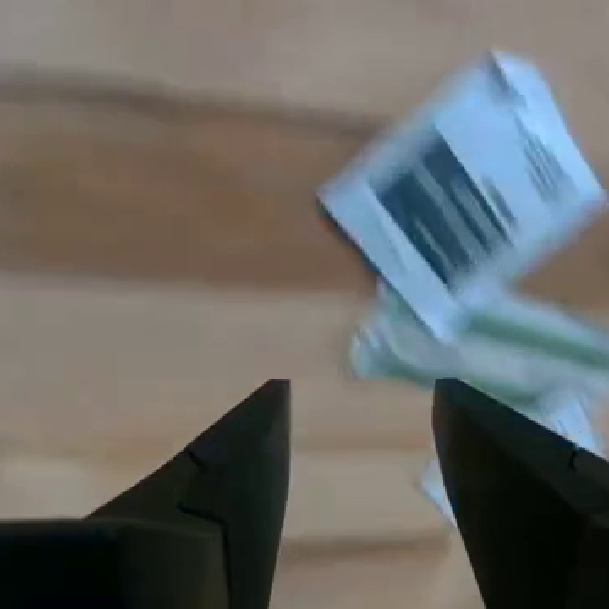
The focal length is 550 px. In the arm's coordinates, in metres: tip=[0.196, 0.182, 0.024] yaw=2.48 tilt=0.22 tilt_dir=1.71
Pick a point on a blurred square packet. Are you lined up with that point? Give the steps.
Blurred square packet: pixel (460, 186)
Spot straight below the gripper: (336, 307)
Error right in the picture ≈ 0.031 m
Error up in the picture ≈ 0.029 m
Picture right, in the arm's axes = (cos(yaw), sin(yaw)) = (cos(2.48), sin(2.48)) = (-0.789, 0.614)
Picture up, in the arm's axes = (-sin(yaw), cos(yaw)) = (-0.614, -0.789)
Move = error right × picture right + error up × picture up = 0.031 × (-0.789, 0.614) + 0.029 × (-0.614, -0.789) = (-0.042, -0.004) m
Target = tip + move = (0.196, 0.182) + (-0.042, -0.004) = (0.154, 0.178) m
Distance to move = √((-0.042)² + (-0.004)²) = 0.042 m
Lined up (within 0.02 m)? 0.042 ≥ 0.02, so no
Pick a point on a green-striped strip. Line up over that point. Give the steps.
Green-striped strip: pixel (494, 345)
Spot straight below the gripper: (336, 307)
Error right in the picture ≈ 0.047 m
Error up in the picture ≈ -0.018 m
Picture right, in the arm's axes = (cos(yaw), sin(yaw)) = (cos(2.48), sin(2.48)) = (-0.789, 0.614)
Picture up, in the arm's axes = (-sin(yaw), cos(yaw)) = (-0.614, -0.789)
Move = error right × picture right + error up × picture up = 0.047 × (-0.789, 0.614) + (-0.018) × (-0.614, -0.789) = (-0.026, 0.043) m
Target = tip + move = (0.196, 0.182) + (-0.026, 0.043) = (0.170, 0.225) m
Distance to move = √((-0.026)² + 0.043²) = 0.050 m
Lined up already (within 0.02 m)? 0.050 ≥ 0.02, so no
